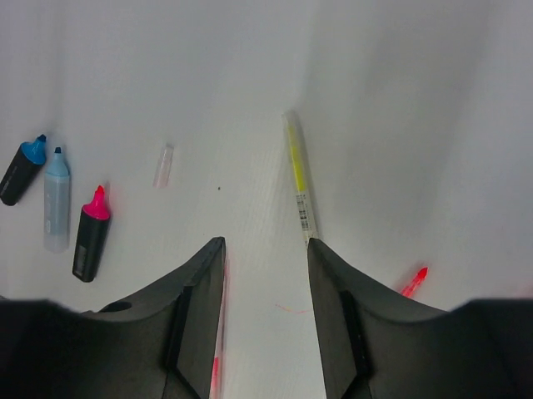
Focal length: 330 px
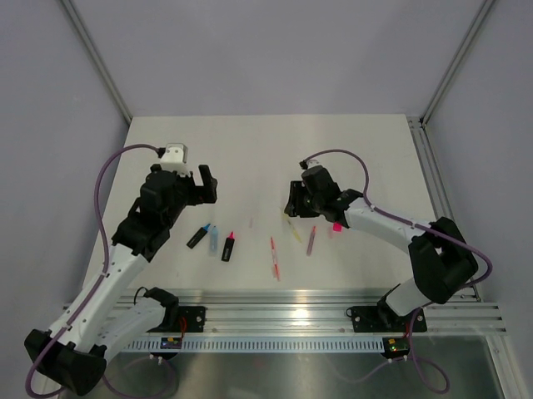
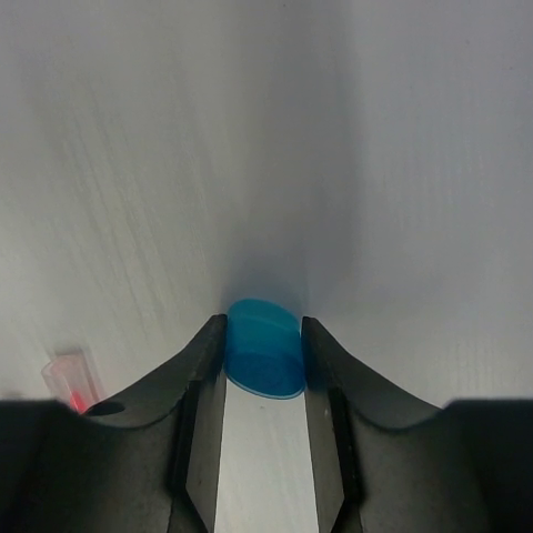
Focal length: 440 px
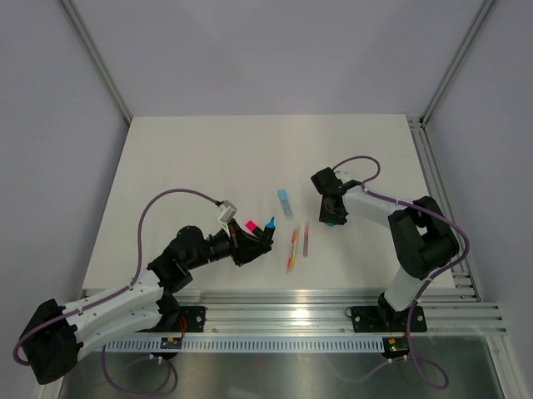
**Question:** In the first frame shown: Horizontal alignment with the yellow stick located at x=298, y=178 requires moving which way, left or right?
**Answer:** Right.

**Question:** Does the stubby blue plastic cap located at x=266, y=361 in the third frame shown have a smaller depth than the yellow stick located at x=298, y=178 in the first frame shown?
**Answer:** Yes.

